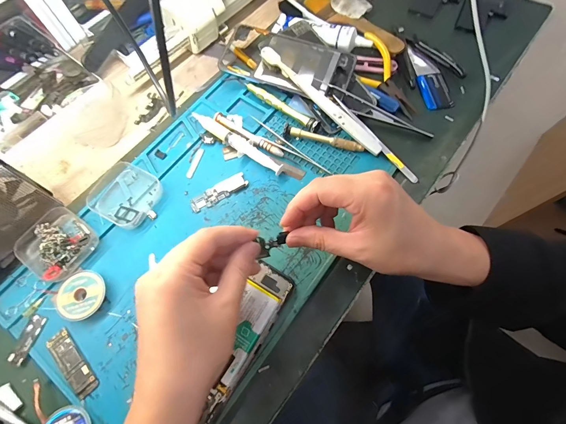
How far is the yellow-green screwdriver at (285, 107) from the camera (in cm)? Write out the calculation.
Edge pixels: (247, 83), (317, 128)
Actual size across the view ~ 10.0 cm
Apparent size = sqrt((317 - 247)**2 + (128 - 83)**2) = 83 px
Focal length ~ 300 px
Depth = focal length * actual size / apparent size = 300 * 10.0 / 83 = 36.1 cm
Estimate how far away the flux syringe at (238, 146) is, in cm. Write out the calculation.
Edge pixels: (192, 113), (281, 171)
Actual size across the view ~ 12.3 cm
Apparent size = sqrt((281 - 192)**2 + (171 - 113)**2) = 106 px
Depth = focal length * actual size / apparent size = 300 * 12.3 / 106 = 34.8 cm
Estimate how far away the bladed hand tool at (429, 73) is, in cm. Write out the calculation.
Edge pixels: (408, 44), (435, 110)
Actual size across the view ~ 9.2 cm
Apparent size = sqrt((435 - 408)**2 + (110 - 44)**2) = 71 px
Depth = focal length * actual size / apparent size = 300 * 9.2 / 71 = 38.9 cm
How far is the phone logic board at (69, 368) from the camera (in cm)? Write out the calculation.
Edge pixels: (54, 335), (91, 393)
Actual size across the view ~ 6.1 cm
Apparent size = sqrt((91 - 54)**2 + (393 - 335)**2) = 69 px
Depth = focal length * actual size / apparent size = 300 * 6.1 / 69 = 26.5 cm
